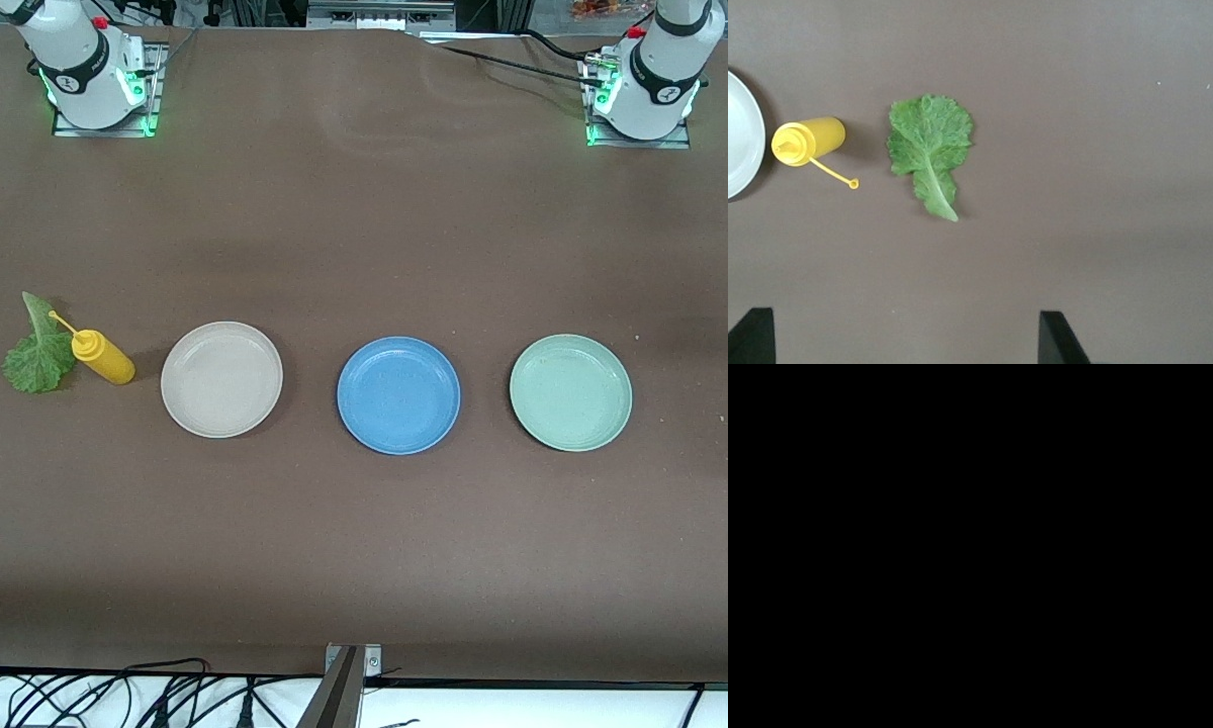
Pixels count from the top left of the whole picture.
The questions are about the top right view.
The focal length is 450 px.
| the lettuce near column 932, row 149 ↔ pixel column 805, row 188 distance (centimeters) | 19.4 |
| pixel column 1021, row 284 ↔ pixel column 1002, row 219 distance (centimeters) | 10.1 |
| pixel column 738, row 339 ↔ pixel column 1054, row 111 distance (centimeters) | 53.6 |
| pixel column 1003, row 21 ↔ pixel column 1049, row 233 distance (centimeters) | 29.6 |
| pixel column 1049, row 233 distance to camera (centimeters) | 64.8 |
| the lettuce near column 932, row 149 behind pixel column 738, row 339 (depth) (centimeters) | 46.8 |
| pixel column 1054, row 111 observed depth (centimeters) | 61.1 |
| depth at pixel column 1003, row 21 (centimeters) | 58.4 |
